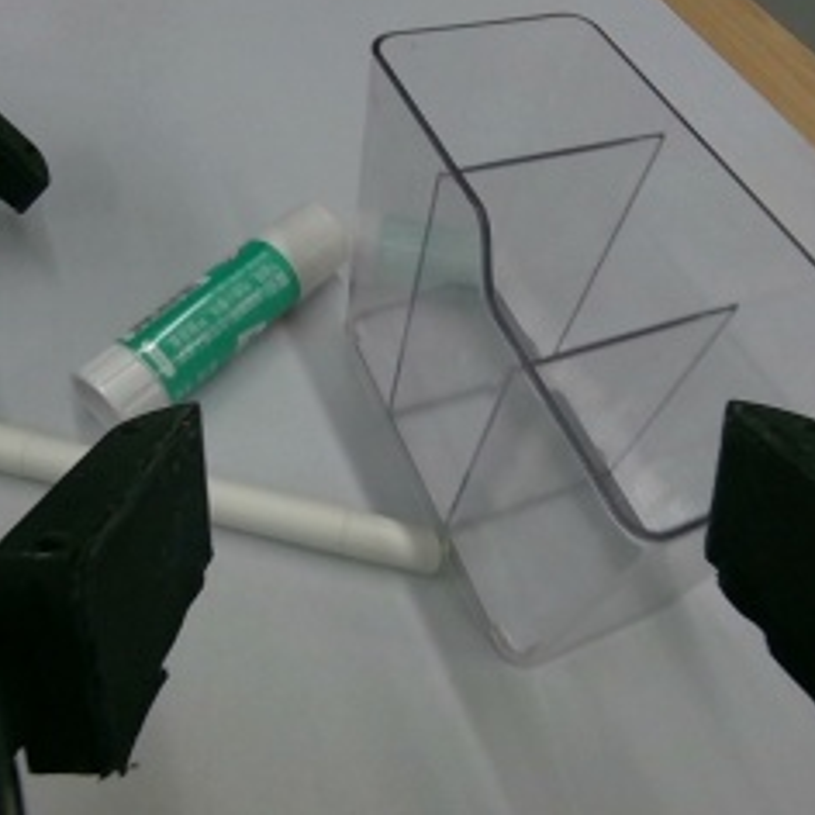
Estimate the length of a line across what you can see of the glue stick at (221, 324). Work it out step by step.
Real size ≈ 2.3 cm
Edges: (191, 287), (241, 349)
Size in pixels = sqrt((241 - 191)^2 + (349 - 287)^2) = 80 px
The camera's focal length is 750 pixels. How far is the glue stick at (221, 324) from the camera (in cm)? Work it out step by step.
Distance from the camera = focal length * real size / size in pixels = 750 * 2.3 / 80 = 21.6 cm
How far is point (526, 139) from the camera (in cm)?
21.1
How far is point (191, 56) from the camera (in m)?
0.33
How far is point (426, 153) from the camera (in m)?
0.16
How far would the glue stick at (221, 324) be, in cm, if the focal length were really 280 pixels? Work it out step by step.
Distance from the camera = focal length * real size / size in pixels = 280 * 2.3 / 80 = 8.1 cm
